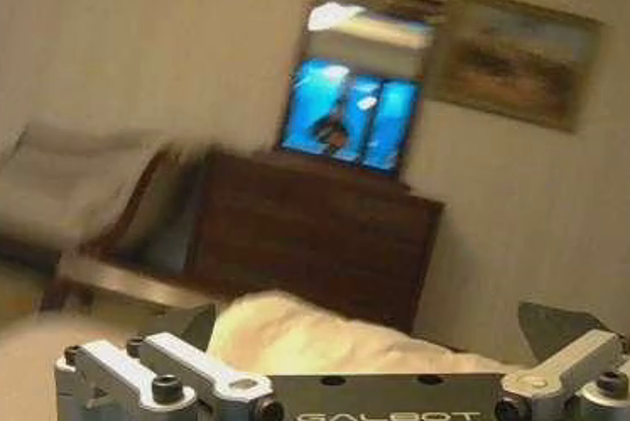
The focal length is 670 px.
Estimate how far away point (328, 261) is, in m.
3.14
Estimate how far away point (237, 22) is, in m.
3.57
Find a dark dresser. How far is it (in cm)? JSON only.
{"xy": [335, 235], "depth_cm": 312.9}
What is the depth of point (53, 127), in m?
3.63
